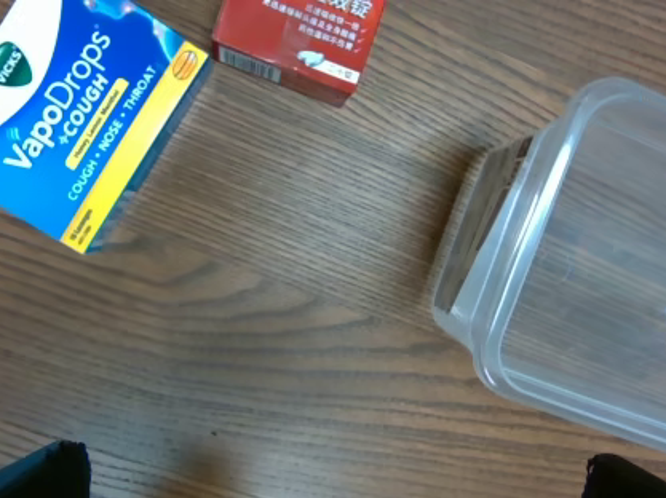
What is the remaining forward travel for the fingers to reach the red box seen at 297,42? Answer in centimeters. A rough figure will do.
About 20 cm, forward only.
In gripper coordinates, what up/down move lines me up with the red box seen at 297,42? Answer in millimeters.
It's 70 mm up in the gripper's frame.
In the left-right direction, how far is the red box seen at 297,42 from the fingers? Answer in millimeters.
Best guess: 17 mm left.
